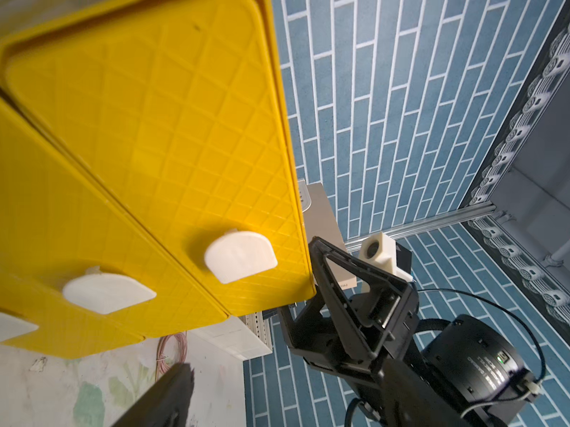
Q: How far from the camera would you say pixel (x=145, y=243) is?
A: 11.5 centimeters
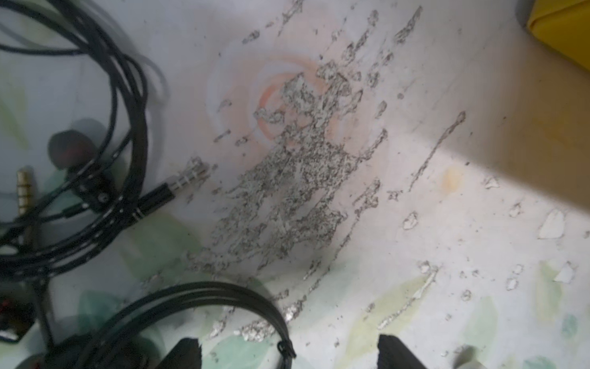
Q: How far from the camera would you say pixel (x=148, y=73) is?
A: 8.7 centimeters
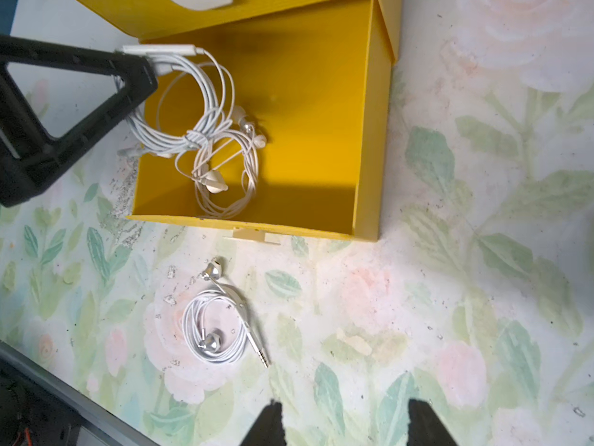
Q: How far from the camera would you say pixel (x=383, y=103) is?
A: 22.6 centimeters
